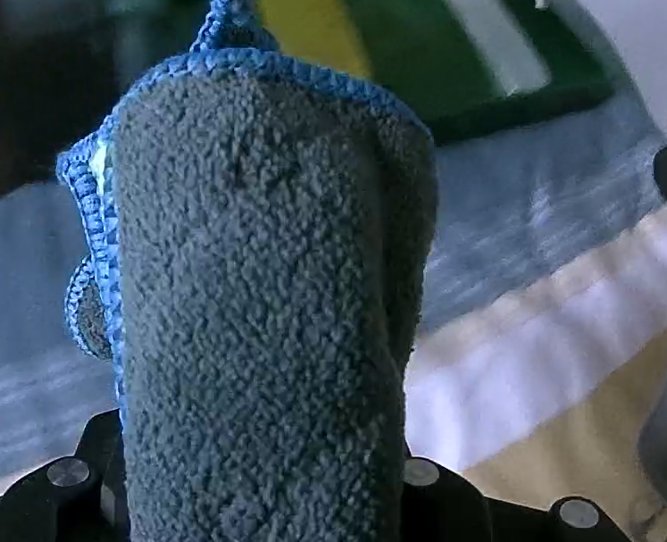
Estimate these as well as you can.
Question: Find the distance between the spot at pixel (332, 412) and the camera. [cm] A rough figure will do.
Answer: Around 6 centimetres.

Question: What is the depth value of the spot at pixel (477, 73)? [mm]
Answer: Around 383 millimetres.

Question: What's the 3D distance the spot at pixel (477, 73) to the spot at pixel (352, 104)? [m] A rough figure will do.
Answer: Around 0.34 metres.

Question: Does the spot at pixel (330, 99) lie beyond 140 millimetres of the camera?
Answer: Nope.

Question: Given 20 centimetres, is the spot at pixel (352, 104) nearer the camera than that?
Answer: Yep.

